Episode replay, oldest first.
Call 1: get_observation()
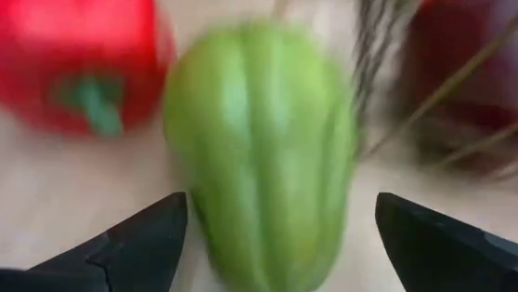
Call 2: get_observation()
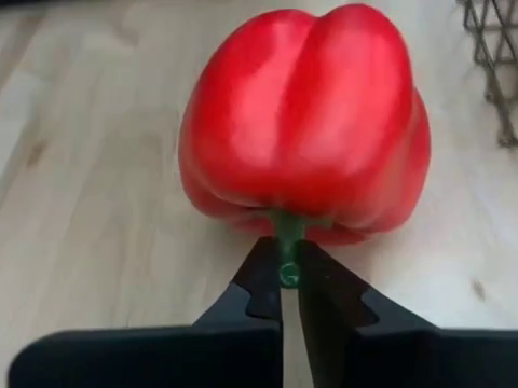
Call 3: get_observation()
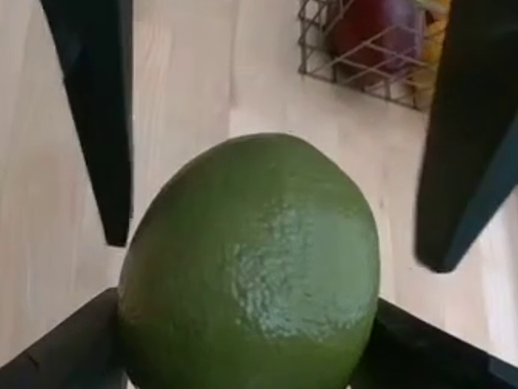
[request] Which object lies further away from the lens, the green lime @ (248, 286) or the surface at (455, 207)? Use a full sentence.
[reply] Measured from the camera, the farther of the green lime @ (248, 286) and the surface at (455, 207) is the surface at (455, 207).
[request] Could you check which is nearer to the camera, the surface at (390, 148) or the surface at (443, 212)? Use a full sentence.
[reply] Measured from the camera, the closer of the surface at (390, 148) and the surface at (443, 212) is the surface at (443, 212).
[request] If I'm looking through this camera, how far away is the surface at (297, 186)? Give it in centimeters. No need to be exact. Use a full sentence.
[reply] The surface at (297, 186) sits 8 centimeters from the camera.
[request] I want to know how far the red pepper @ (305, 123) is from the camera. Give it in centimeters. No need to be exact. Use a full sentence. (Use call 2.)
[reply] The camera is separated from the red pepper @ (305, 123) by 9 centimeters.
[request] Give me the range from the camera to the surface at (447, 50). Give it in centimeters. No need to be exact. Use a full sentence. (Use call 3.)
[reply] In camera coordinates, the surface at (447, 50) has a depth of 13 centimeters.
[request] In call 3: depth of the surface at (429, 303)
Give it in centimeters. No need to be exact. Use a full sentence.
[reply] Along the camera's viewing axis, the surface at (429, 303) is 40 centimeters out.
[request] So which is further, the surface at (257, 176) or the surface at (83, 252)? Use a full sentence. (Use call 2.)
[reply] Of the surface at (257, 176) and the surface at (83, 252), the one with the larger depth is the surface at (83, 252).
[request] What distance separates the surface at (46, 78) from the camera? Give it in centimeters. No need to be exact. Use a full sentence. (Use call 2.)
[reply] The surface at (46, 78) is at a depth of 24 centimeters.
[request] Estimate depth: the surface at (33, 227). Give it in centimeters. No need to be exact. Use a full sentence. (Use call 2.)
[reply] The camera sees the surface at (33, 227) at a depth of 18 centimeters.
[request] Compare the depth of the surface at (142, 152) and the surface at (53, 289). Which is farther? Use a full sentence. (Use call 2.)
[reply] Of the pair the surface at (142, 152) and the surface at (53, 289), the one farther out is the surface at (142, 152).
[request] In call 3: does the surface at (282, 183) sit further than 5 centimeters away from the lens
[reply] yes
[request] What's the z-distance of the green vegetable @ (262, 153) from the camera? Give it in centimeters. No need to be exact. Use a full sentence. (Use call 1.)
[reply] Looking through the camera, the green vegetable @ (262, 153) is about 9 centimeters away.
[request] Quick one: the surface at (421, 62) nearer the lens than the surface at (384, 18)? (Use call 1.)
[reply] yes
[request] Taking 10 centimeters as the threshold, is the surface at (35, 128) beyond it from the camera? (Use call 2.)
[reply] yes
